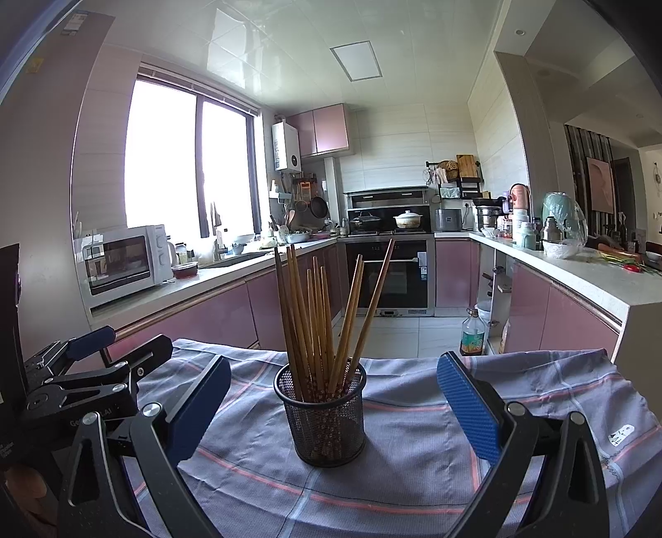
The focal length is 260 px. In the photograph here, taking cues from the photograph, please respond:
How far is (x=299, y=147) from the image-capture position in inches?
99.52

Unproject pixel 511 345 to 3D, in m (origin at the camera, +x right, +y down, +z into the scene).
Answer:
(0.917, 0.299, 1.041)

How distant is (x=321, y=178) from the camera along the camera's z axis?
2776 mm

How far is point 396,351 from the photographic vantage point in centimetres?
179.8

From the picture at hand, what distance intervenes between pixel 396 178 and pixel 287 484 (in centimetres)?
283.2

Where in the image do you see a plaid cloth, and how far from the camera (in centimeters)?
(414, 455), 21.7 centimeters

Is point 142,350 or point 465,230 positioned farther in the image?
point 465,230

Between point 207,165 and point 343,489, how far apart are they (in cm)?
212.1

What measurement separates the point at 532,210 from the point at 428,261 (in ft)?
3.553

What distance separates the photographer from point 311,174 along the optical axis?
9.113ft

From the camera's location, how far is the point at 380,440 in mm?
249

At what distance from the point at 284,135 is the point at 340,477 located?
271.8cm

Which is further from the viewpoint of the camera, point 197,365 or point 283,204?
point 283,204

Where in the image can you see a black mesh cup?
(322, 418)

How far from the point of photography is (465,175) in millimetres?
2241

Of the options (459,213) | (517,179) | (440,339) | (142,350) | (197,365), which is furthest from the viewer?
(459,213)

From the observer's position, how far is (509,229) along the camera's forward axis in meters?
1.395

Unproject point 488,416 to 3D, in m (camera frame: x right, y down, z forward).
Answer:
(0.054, 0.045, 0.067)

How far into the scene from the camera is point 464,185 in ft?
7.481
